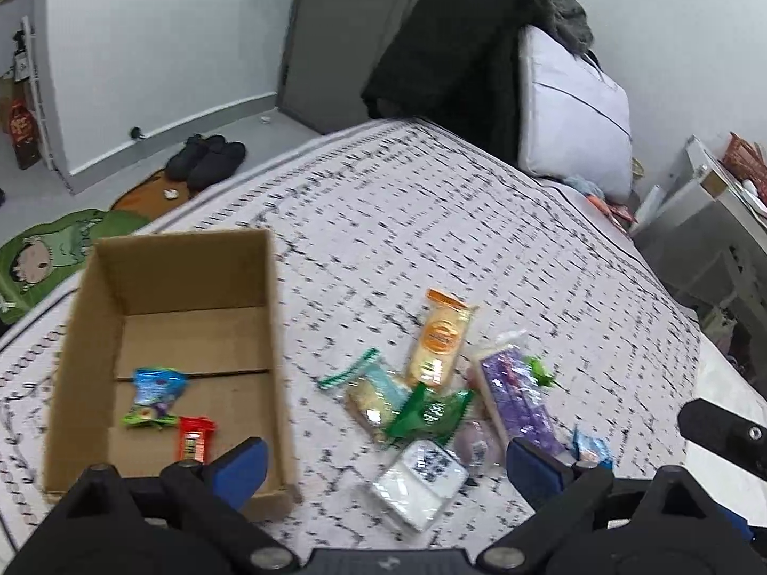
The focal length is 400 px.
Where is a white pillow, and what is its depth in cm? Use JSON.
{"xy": [574, 114], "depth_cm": 56.2}
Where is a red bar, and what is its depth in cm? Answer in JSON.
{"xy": [193, 445], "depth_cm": 25.8}
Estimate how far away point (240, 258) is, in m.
0.30
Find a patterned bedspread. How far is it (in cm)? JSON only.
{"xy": [446, 216], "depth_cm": 48.7}
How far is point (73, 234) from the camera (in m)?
0.85
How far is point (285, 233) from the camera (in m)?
0.41
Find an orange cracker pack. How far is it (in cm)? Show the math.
Location: (439, 341)
Endpoints: (418, 337), (461, 349)
Apparent size = sqrt((461 - 418)**2 + (349 - 337)**2) = 45 px
True size ~ 4.0 cm
Distance from the camera = focal length * true size / apparent size = 400 * 4.0 / 45 = 35.6 cm
